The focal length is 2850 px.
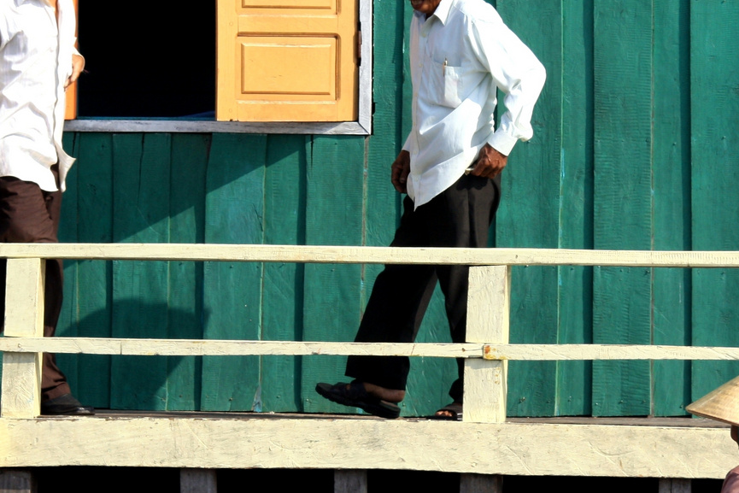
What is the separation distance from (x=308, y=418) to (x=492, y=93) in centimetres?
150

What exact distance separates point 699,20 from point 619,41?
378mm

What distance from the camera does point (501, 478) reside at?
10804 millimetres

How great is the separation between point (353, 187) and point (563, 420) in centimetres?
191

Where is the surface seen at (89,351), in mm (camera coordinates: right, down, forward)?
(-1035, 388, 10515)

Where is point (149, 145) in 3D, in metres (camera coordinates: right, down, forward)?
(-1.04, -0.48, 13.50)

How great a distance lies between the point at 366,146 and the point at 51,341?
9.98ft

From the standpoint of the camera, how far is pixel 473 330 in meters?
10.6

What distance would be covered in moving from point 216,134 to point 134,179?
0.45 metres

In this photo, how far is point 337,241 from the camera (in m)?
13.5

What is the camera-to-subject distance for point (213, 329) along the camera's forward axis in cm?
1351

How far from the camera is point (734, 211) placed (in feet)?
43.4

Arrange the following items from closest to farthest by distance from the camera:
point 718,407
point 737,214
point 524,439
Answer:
point 718,407 < point 524,439 < point 737,214

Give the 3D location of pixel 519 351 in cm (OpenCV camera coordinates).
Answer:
(56, 39, 1055)

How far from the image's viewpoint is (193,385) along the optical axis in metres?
13.5

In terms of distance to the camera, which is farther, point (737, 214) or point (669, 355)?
point (737, 214)

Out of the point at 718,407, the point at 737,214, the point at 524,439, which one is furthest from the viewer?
the point at 737,214

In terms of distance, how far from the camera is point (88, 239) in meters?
13.6

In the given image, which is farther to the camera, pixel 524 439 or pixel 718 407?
pixel 524 439

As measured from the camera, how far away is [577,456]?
10604 millimetres

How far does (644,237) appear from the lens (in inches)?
523

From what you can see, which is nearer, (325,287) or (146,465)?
(146,465)

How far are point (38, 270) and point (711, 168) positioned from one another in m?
3.73
